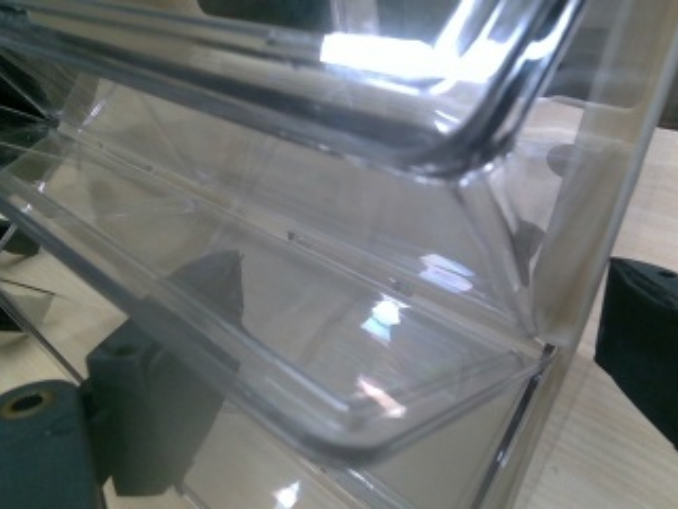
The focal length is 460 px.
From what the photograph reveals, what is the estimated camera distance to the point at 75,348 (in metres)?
0.312

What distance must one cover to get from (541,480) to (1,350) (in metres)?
0.342

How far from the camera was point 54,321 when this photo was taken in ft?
1.093

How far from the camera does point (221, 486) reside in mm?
226

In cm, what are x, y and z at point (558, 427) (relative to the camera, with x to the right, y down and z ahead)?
(10.7, 8.4, 21.6)

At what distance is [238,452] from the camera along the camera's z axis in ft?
0.775

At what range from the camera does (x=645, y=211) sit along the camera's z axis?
0.308 metres

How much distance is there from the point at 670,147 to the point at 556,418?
274 mm

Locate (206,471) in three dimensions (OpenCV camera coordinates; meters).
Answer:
(-0.065, 0.107, 0.233)

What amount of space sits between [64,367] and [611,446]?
315 mm

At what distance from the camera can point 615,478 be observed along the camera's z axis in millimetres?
195

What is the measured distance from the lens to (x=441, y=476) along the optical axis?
20.8 cm

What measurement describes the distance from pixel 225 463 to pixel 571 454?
16.7cm

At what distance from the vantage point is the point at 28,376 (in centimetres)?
30.5
